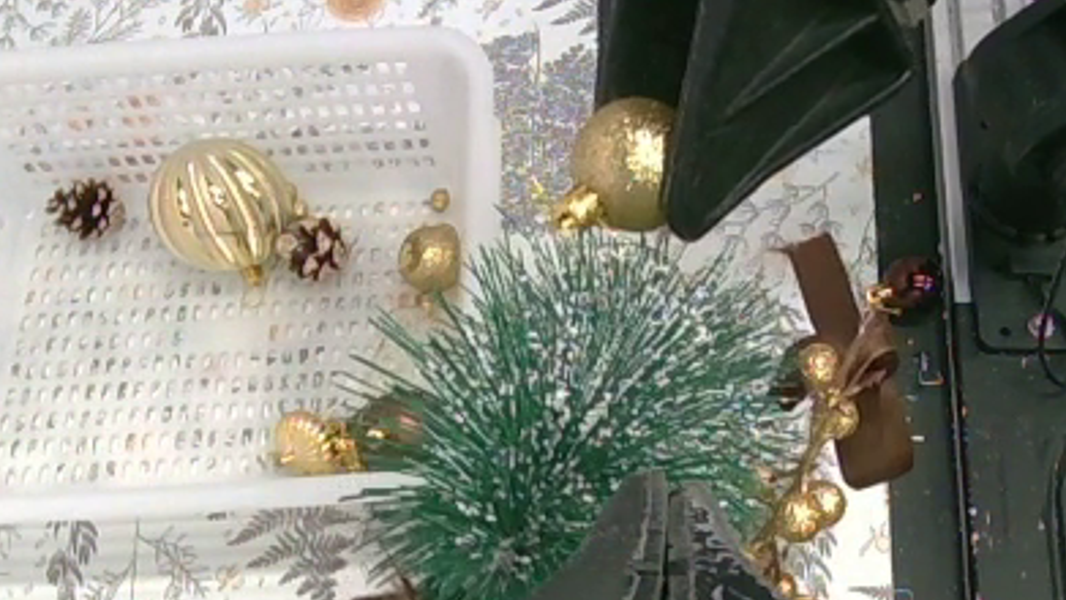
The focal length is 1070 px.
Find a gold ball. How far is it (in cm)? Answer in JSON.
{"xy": [622, 140], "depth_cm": 29.2}
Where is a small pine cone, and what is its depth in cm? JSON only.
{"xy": [88, 208], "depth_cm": 62.9}
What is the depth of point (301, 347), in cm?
62.2
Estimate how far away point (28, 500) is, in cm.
48.3
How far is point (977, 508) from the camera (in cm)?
57.5
